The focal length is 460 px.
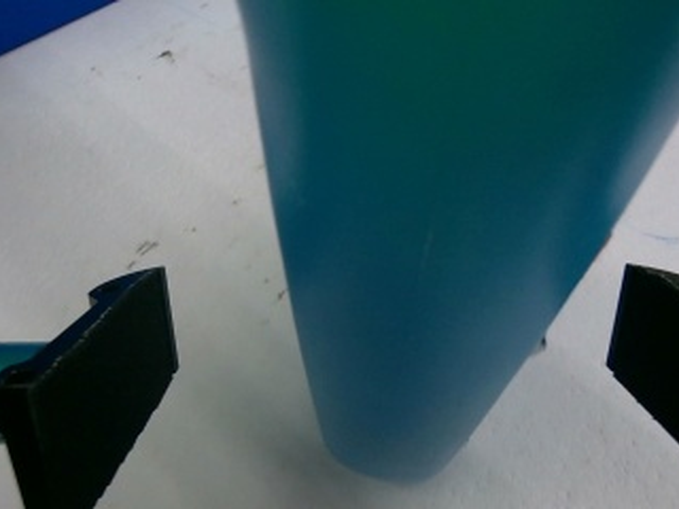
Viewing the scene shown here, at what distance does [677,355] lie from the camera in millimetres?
78

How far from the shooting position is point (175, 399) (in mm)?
161

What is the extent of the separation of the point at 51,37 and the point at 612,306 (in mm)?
351

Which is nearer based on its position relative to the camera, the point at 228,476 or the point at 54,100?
the point at 228,476

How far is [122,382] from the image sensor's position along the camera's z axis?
0.253 ft

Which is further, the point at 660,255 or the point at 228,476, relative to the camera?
the point at 660,255

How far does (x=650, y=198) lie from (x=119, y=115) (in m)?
0.27

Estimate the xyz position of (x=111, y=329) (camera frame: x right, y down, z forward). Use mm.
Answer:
(-37, 12, 75)

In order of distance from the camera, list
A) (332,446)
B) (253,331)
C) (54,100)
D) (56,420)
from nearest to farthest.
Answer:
1. (56,420)
2. (332,446)
3. (253,331)
4. (54,100)

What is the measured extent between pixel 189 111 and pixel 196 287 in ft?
0.37

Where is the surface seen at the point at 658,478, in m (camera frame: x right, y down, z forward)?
(0.099, 0.070, 0.142)

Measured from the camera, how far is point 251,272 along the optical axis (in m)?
0.19

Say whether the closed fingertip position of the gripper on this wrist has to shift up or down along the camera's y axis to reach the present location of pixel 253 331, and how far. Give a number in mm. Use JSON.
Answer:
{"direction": "down", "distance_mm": 23}

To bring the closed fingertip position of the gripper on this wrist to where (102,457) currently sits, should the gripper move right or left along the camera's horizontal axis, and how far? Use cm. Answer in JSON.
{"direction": "left", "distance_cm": 4.6}

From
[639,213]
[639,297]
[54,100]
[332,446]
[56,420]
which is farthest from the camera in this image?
[54,100]

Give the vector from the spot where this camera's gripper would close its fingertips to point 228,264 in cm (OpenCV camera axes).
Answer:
(-5.5, -0.2, 8.0)

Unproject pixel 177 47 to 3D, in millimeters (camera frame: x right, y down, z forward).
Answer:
(-100, -127, 283)

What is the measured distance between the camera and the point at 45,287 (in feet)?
0.62

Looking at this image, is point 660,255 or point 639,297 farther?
point 660,255

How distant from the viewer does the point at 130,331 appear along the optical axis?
0.08m

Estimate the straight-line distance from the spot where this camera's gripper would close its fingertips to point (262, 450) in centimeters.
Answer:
7.8

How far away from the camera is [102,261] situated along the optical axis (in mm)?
195

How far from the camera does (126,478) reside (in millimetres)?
147

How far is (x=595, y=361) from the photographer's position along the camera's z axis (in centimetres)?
16.4

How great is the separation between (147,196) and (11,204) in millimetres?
64

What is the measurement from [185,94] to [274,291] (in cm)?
14.0

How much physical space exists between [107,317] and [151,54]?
0.841 feet
